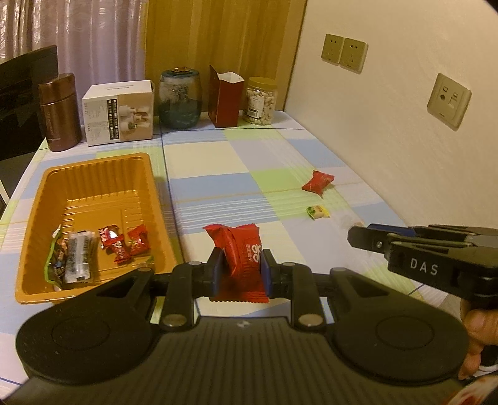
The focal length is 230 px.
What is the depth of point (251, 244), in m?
0.15
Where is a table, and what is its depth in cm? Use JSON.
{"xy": [218, 162], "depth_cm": 51.8}
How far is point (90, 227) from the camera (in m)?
0.33
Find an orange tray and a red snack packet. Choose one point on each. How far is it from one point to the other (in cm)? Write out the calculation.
Orange tray: at (93, 174), depth ≈ 36.1 cm
Red snack packet: at (243, 249), depth ≈ 14.8 cm
Difference in the image plane ≈ 28.1 cm
Depth difference = 36.1 − 14.8 = 21.3 cm
Total distance = √(difference in the image plane² + depth difference²) = √(28.1² + 21.3²) = 35.3 cm
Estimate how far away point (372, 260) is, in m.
0.35
